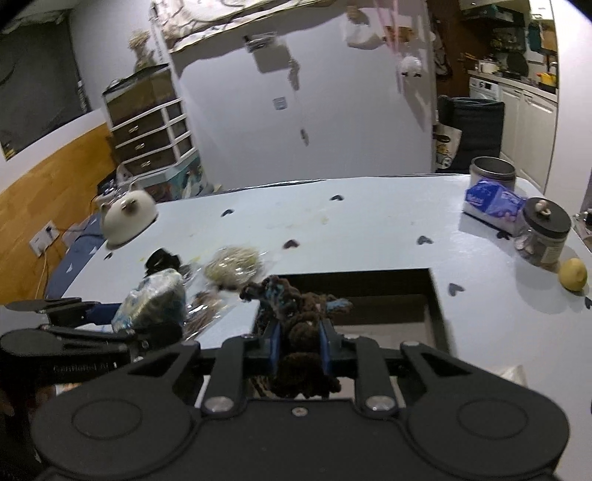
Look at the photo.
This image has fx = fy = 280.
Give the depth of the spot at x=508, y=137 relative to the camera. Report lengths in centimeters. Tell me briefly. In camera coordinates, the spot at x=508, y=137 has a depth of 174.1 cm.
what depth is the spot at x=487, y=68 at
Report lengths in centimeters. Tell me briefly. The distance between the lens and the spot at x=487, y=68 is 175.0 cm.
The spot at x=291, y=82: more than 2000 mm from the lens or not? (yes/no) no
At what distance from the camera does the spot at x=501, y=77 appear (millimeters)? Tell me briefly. The z-distance from the camera to the spot at x=501, y=77 is 1532 mm.
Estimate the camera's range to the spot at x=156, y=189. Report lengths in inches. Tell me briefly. The camera sees the spot at x=156, y=189 at a depth of 42.3 in.
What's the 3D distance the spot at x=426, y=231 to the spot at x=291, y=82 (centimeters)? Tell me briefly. Straight-line distance, the spot at x=426, y=231 to the spot at x=291, y=82: 92.8 cm.
